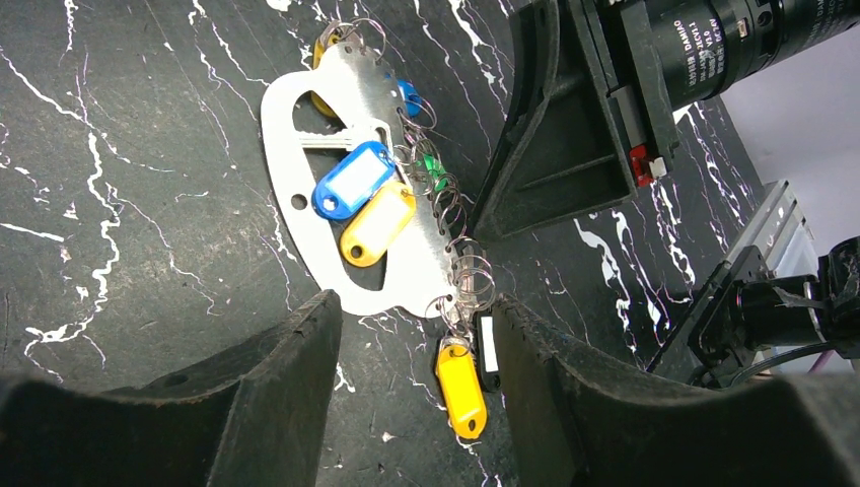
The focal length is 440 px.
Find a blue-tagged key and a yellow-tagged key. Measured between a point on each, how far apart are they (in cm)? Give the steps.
Blue-tagged key: pixel (353, 180), depth ≈ 21.0 cm
Yellow-tagged key: pixel (378, 222), depth ≈ 21.4 cm
Difference across the image ≈ 2.3 cm
Depth difference = 21.4 − 21.0 = 0.4 cm
Straight-line distance = √(difference across the image² + depth difference²) = √(2.3² + 0.4²) = 2.3 cm
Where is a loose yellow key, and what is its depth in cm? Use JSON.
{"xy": [460, 378], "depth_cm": 22.6}
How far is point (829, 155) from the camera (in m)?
0.547
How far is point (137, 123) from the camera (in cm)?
17.6
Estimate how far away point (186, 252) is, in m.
0.174
